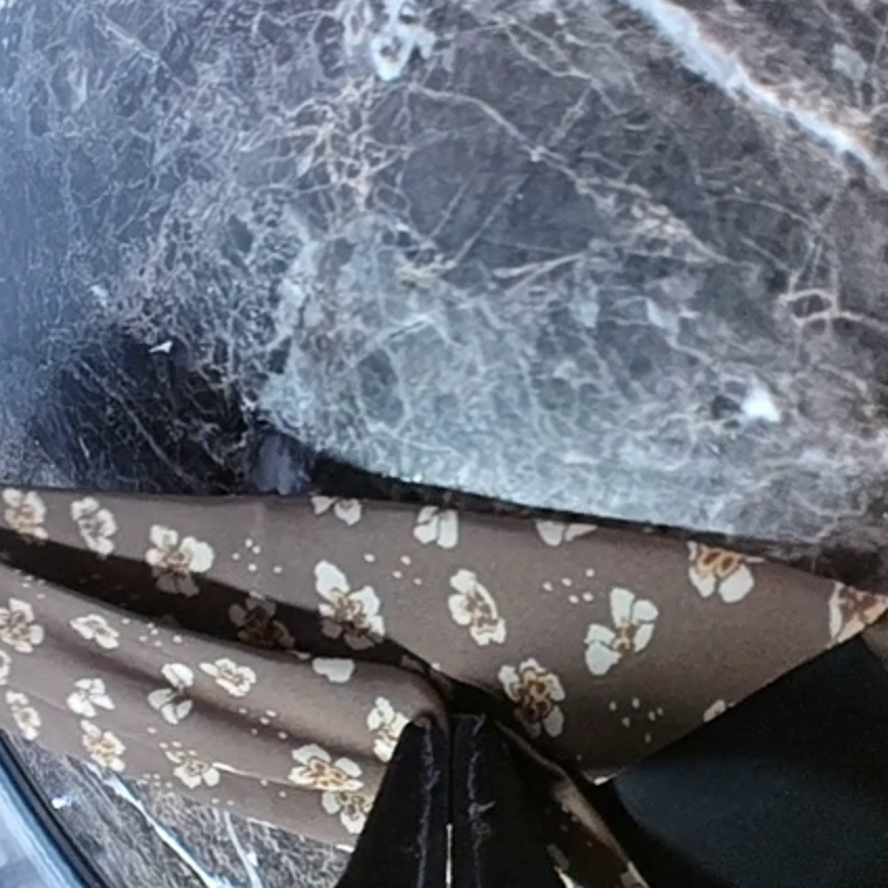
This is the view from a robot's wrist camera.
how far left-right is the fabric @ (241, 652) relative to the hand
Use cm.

3.4 left

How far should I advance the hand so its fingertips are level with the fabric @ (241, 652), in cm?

1.7

